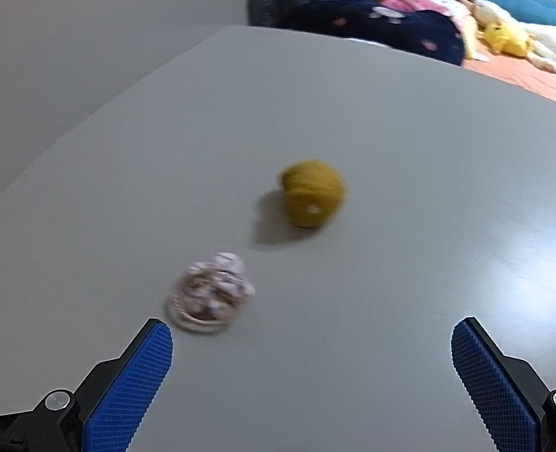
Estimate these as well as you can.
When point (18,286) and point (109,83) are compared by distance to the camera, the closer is point (18,286).
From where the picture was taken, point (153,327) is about 4 inches away.
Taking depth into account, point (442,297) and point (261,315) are 4 inches apart.
